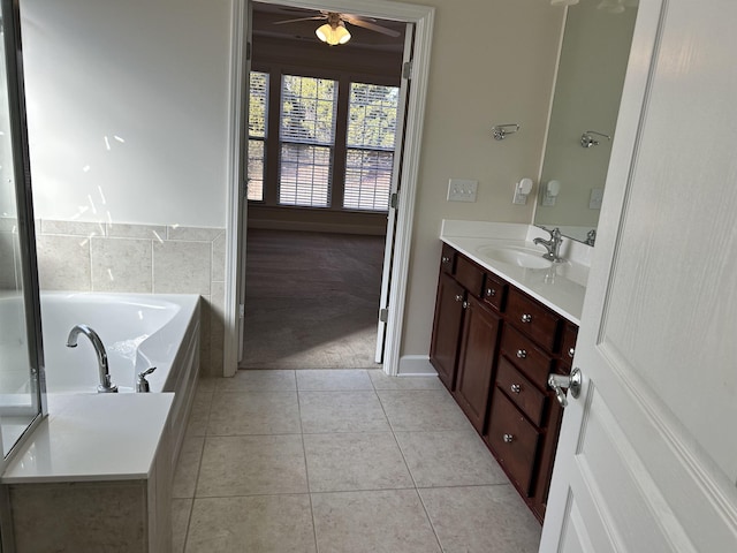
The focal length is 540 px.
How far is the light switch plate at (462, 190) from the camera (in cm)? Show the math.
Edges: (447, 190), (477, 190)
True size: about 17.1 cm
Size in the image = 477 - 447 = 30 px
Distance from the camera = focal length * true size / size in the image = 540 * 17.1 / 30 = 307.8 cm
